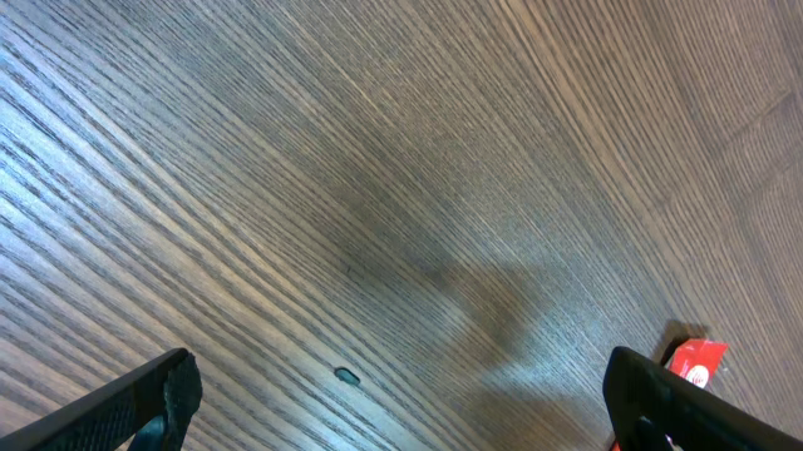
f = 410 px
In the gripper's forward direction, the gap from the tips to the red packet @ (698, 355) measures 10.1 centimeters.
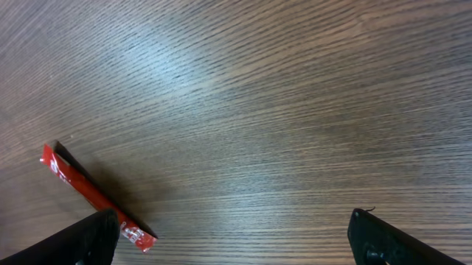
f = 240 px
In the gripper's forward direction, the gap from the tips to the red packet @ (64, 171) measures 13.8 centimeters.
